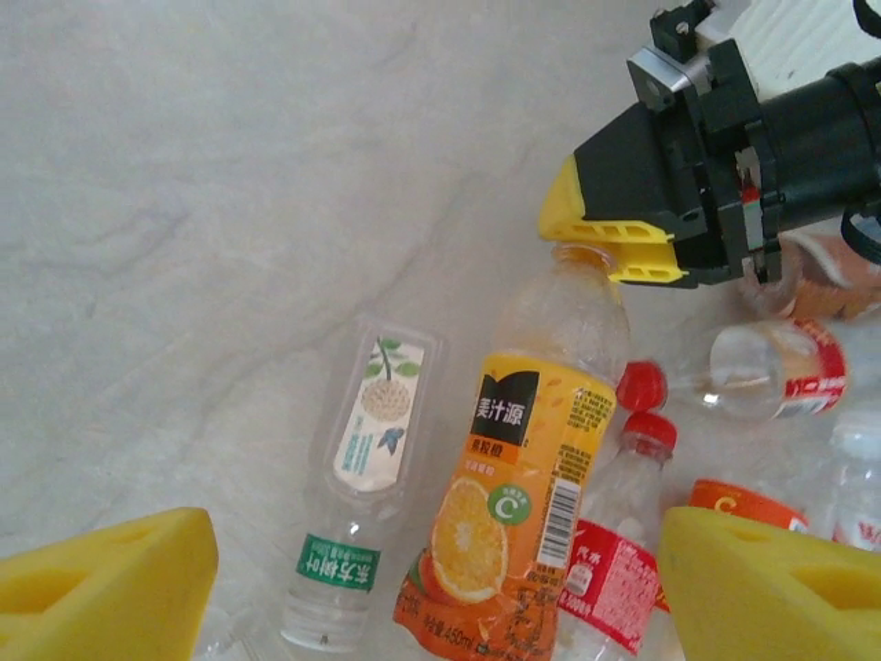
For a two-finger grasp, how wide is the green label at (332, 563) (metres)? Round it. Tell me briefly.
0.02 meters or so.
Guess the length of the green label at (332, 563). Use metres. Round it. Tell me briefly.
That's around 0.04 meters.
